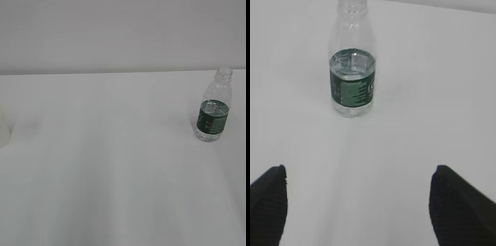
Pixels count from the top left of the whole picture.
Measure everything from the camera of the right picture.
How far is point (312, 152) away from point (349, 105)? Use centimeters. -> ~7.8 cm
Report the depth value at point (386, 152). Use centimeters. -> Approximately 38.3 cm.
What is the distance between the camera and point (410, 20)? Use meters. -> The camera is 0.556 m from point (410, 20).
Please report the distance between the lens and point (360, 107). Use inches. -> Estimated at 15.5 in.
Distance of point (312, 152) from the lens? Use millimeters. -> Depth: 375 mm.
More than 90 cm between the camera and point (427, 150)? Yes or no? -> No
